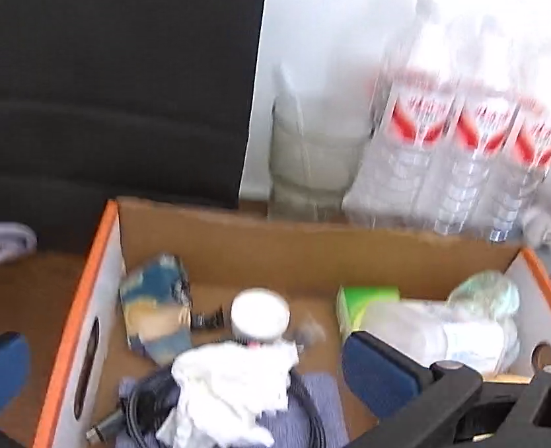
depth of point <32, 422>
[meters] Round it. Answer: 0.26 m, roughly.
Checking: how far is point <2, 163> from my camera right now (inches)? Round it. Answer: Close to 13 in.
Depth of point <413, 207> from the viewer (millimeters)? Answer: Roughly 451 mm.
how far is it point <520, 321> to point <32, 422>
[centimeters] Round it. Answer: It comes to 36 cm.
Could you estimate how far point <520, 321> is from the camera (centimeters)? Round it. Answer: Depth: 36 cm.
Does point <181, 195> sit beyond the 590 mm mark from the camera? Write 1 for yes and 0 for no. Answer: 0
